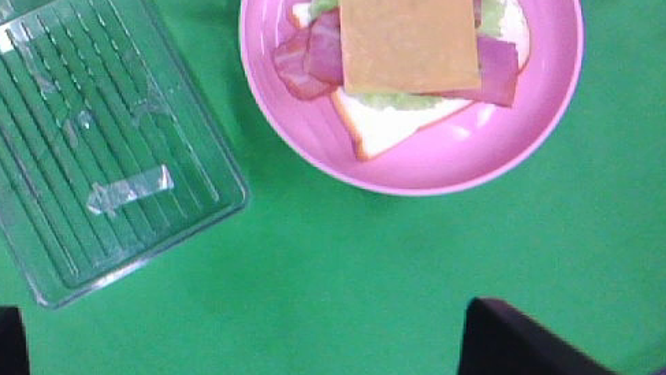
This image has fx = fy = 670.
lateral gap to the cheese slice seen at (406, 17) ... right 10 centimetres
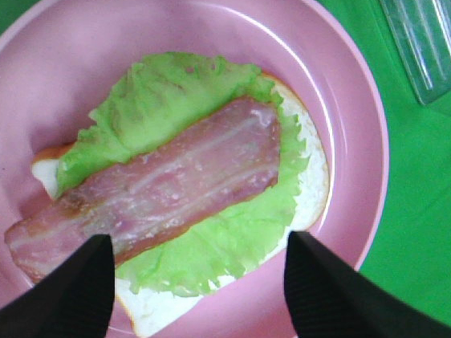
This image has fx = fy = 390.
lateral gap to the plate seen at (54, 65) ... left 6 centimetres
